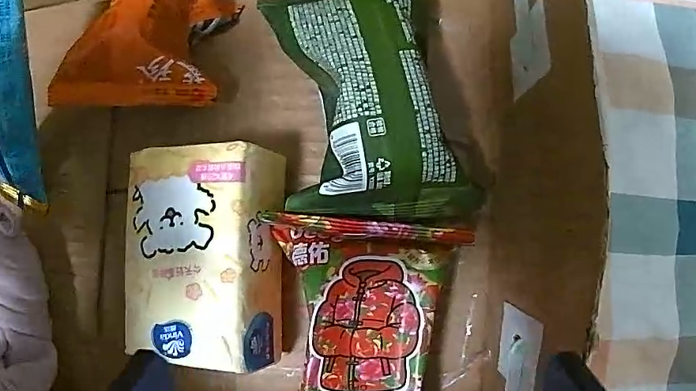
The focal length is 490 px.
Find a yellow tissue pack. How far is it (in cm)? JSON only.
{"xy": [195, 260], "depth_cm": 18.2}
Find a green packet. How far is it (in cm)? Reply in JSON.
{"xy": [385, 102], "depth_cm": 17.4}
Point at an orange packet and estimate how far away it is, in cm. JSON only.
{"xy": [137, 54], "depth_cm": 19.1}
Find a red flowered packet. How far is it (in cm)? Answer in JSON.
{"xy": [366, 340], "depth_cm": 19.4}
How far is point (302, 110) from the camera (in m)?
0.23
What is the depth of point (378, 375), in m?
0.19
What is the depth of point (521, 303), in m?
0.17
